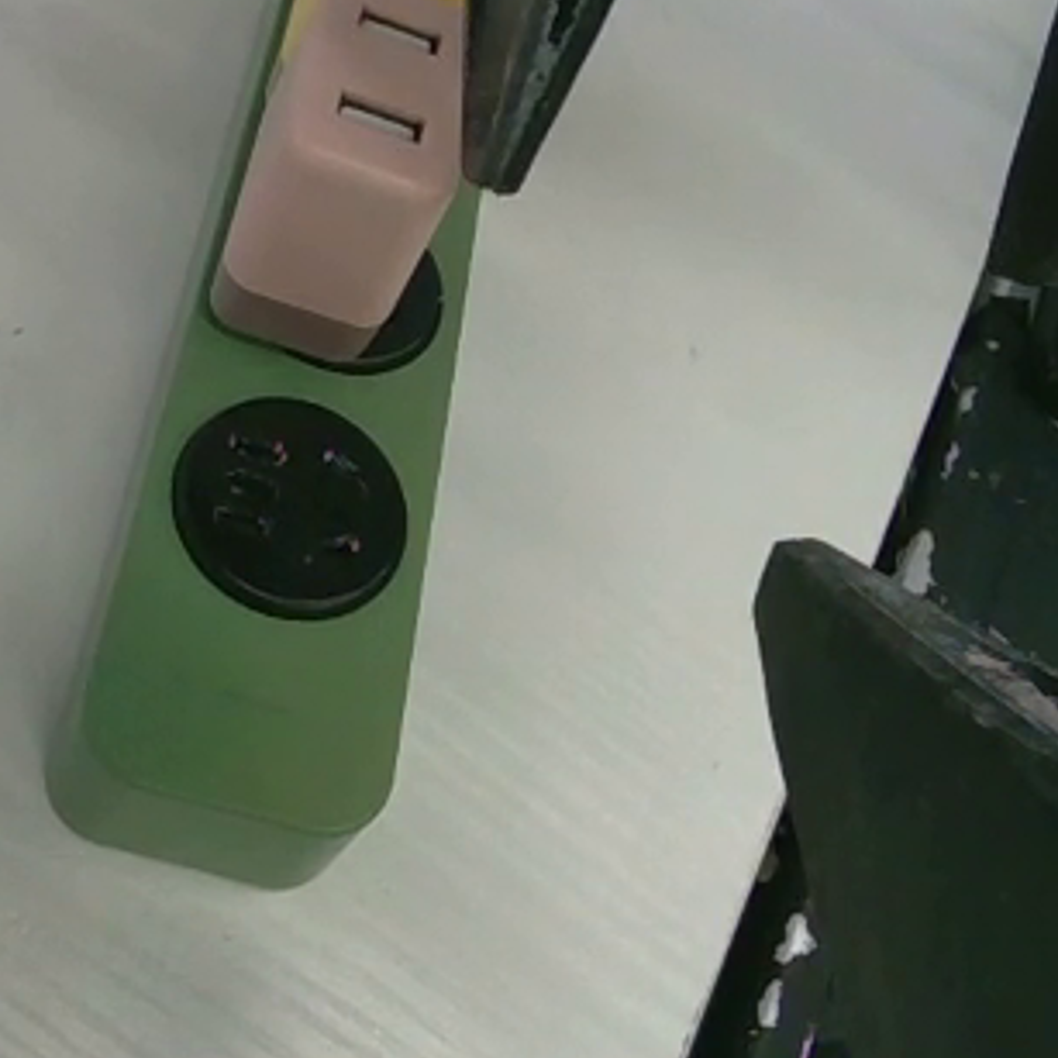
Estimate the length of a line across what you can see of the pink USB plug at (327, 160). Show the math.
True size ≈ 2.8 cm
Edges: (257, 137), (450, 201)
Size in the image = √((450 - 257)² + (201 - 137)²) = 203 px
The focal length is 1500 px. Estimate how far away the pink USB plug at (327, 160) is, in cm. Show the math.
Depth = focal length × true size / size in the image = 1500 × 2.8 / 203 = 20.7 cm
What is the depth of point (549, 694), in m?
0.259
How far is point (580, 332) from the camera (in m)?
0.303
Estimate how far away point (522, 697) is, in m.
0.256
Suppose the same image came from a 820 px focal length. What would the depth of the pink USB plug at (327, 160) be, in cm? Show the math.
Depth = focal length × true size / size in the image = 820 × 2.8 / 203 = 11.3 cm
